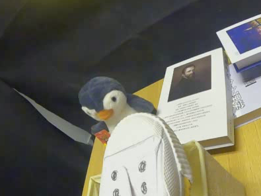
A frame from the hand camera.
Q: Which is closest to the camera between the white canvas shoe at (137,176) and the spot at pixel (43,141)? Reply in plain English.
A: The white canvas shoe at (137,176) is closer.
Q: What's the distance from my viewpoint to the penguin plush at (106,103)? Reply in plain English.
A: The depth is 456 mm.
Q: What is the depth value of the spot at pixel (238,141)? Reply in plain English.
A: I'd estimate 365 mm.
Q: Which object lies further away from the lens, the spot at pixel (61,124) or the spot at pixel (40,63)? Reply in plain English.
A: The spot at pixel (61,124), it's more distant.
